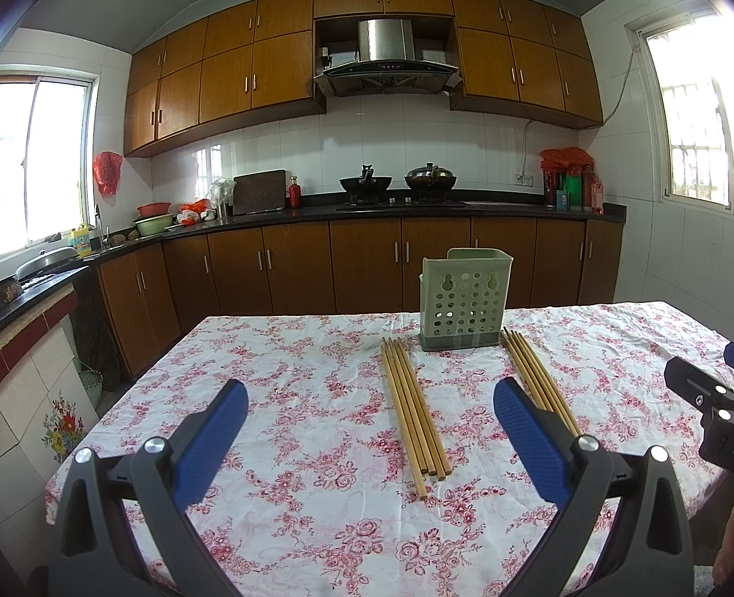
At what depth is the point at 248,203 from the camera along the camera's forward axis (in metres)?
1.91

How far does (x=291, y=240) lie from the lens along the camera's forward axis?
151.3cm

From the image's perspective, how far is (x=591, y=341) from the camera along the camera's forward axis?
1.325 feet

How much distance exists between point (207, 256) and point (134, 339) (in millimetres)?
663

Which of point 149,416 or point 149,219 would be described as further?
point 149,219

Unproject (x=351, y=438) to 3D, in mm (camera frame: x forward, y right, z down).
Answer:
(274, -16, 139)

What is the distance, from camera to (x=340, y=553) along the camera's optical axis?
156 millimetres

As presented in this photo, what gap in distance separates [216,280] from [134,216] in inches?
44.12

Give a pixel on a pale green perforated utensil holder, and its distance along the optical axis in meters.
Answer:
(465, 299), 0.399 meters

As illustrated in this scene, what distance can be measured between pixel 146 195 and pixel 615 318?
2.92 meters

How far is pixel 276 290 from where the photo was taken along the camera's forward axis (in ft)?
5.29

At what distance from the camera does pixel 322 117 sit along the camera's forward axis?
5.823 feet

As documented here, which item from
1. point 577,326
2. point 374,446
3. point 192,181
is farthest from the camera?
point 192,181

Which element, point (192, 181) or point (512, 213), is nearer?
point (512, 213)

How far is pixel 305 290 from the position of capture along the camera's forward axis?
1606mm

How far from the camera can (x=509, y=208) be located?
1470mm

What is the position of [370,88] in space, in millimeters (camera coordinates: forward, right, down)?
(1575, 14, -1350)

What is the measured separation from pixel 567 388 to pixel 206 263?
1.78 meters
